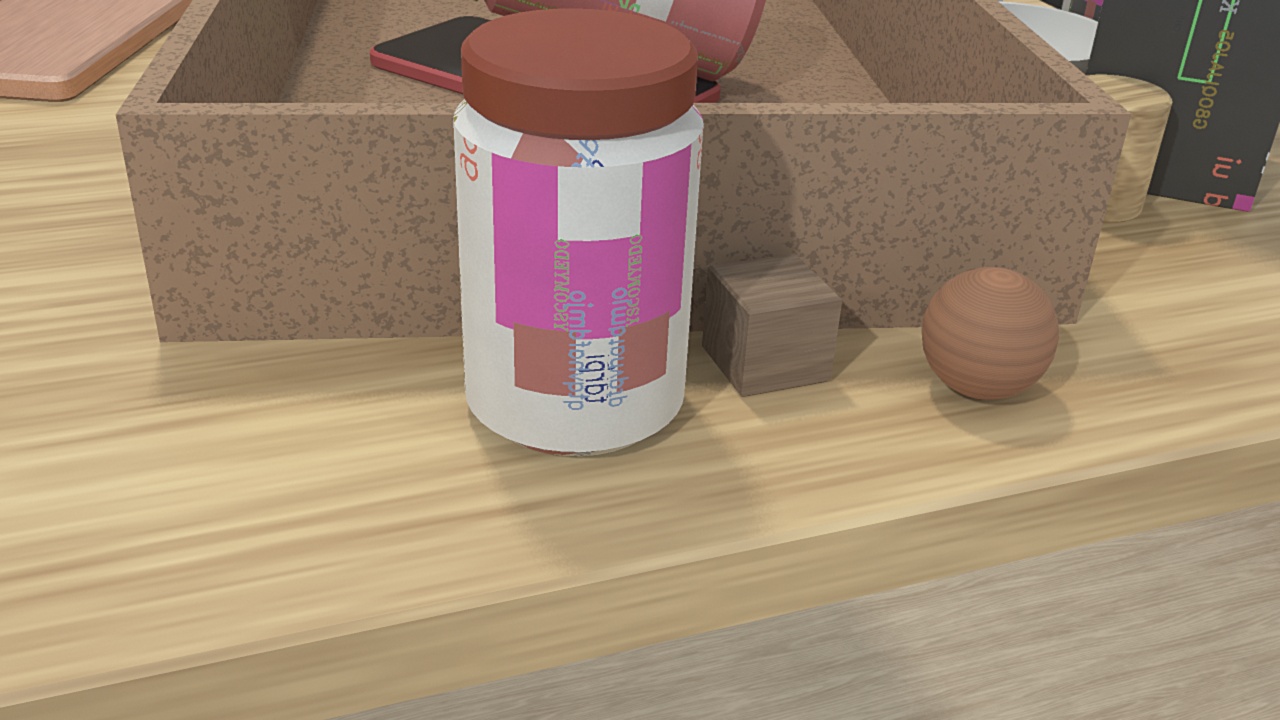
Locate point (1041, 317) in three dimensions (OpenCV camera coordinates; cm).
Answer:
(11.6, -1.2, 35.8)

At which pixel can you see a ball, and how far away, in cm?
(990,333), 35.5 cm

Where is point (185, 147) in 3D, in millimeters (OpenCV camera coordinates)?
(-130, -61, 356)

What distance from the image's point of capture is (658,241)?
0.314m

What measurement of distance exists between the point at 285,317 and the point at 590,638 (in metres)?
0.148

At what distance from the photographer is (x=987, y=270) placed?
367 mm

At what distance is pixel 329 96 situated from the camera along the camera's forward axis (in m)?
0.565

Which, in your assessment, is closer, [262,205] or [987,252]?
[262,205]

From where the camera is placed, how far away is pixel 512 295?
317 millimetres

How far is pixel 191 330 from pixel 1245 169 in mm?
403

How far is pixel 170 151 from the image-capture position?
1.168ft

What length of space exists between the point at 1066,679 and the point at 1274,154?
42.51 inches

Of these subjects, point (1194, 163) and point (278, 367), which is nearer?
point (278, 367)

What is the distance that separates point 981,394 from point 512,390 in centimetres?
13.9

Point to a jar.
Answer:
(576,225)

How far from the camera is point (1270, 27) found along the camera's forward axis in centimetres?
46.8

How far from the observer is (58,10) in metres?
0.625

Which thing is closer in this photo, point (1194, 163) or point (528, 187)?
point (528, 187)

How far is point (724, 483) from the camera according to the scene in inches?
13.36
